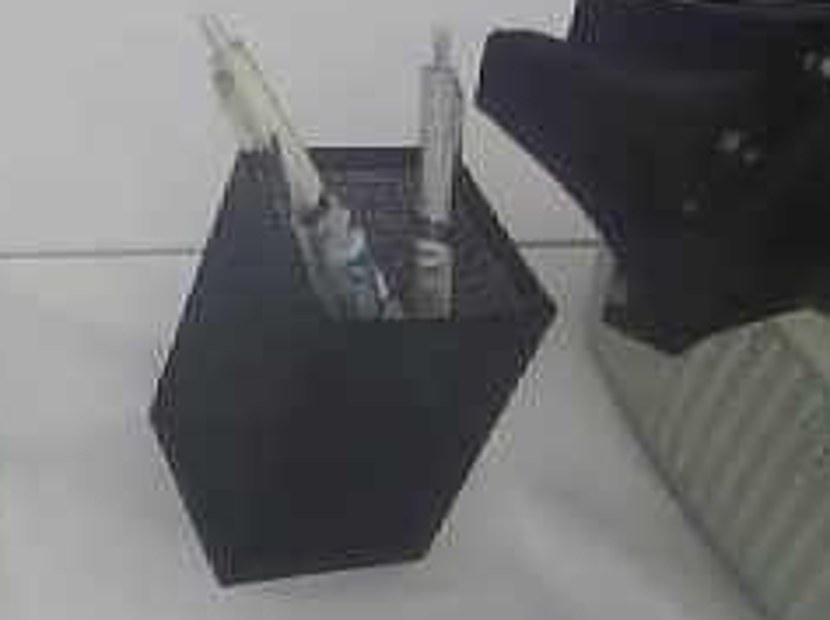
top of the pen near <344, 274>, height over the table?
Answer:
13.3 cm
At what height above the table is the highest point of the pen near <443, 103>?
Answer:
13.2 cm
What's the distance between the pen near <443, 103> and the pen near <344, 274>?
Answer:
7.3 cm
